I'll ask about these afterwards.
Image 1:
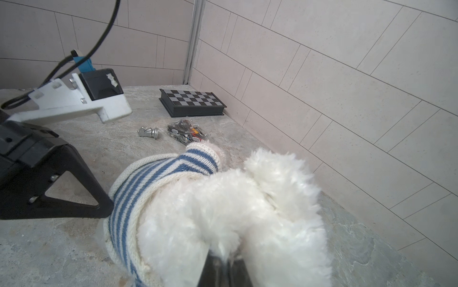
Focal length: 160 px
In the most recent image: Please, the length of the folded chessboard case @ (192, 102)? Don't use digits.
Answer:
Twenty-six centimetres
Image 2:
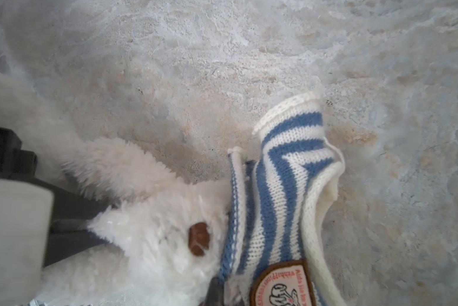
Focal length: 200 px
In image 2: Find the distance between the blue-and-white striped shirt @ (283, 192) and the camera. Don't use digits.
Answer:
Eleven centimetres
